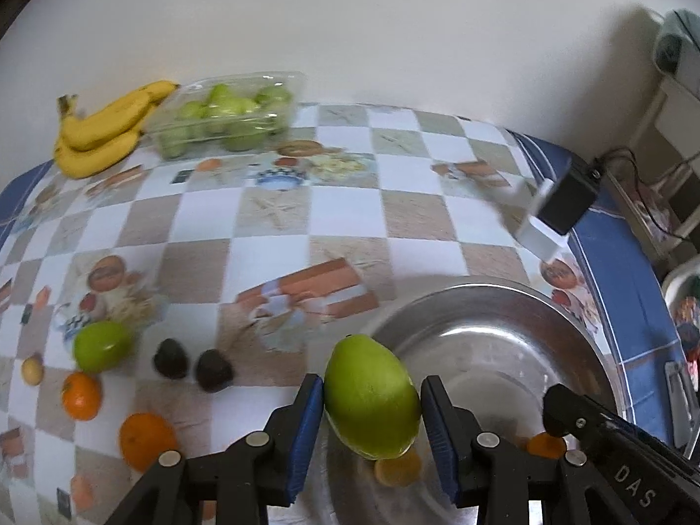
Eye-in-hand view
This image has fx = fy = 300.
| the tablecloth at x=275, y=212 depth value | 0.249 meters |
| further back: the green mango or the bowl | The bowl |
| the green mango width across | 0.036 meters |
